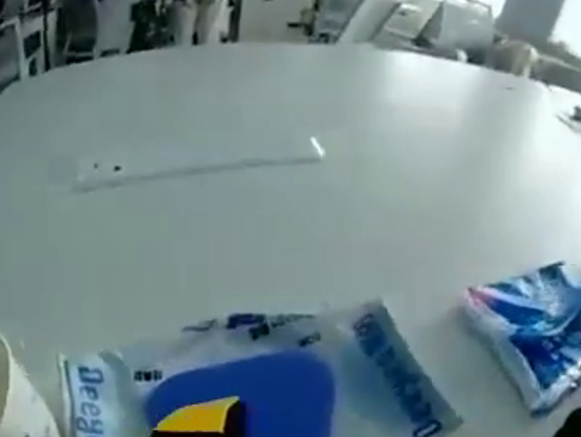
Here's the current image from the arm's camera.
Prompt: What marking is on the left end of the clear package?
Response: It has blue lettering that starts with "Deey".

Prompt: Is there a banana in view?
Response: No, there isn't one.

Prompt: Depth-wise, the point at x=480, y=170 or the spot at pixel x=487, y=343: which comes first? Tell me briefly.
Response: the spot at pixel x=487, y=343

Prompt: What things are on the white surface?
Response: A long pale strip, a clear package with something blue, a blue and white packet, and part of a pale round object.

